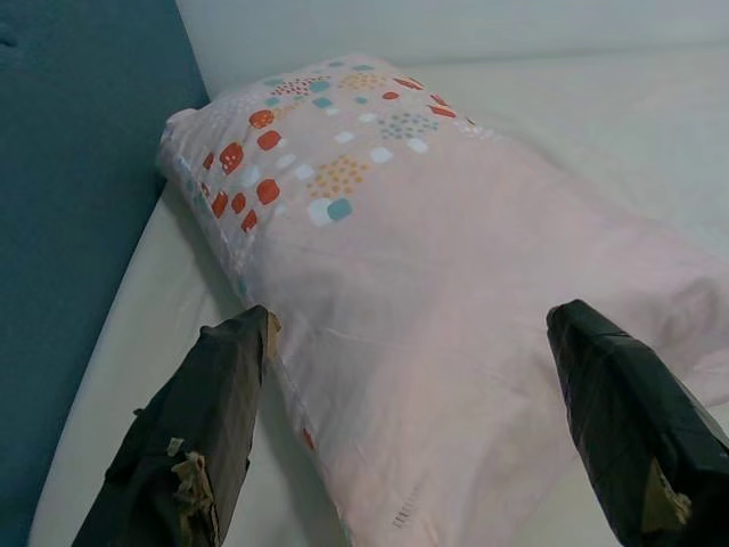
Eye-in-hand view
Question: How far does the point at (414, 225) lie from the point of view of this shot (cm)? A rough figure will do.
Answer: 36

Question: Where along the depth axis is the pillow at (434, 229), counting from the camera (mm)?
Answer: 353

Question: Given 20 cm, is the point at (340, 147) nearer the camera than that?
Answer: no

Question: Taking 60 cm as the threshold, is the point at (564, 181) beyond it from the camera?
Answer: no

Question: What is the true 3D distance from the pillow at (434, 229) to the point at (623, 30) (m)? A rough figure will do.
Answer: 0.80

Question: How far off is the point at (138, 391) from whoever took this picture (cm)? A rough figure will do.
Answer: 48

